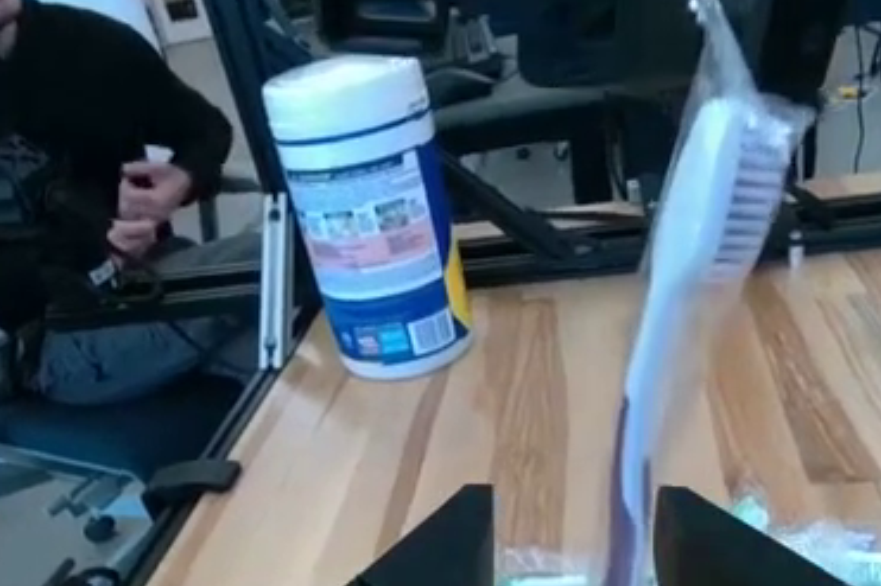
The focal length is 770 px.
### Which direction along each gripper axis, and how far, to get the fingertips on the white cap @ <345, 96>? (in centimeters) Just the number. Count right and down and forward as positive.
[-10.9, -5.7, 41.7]

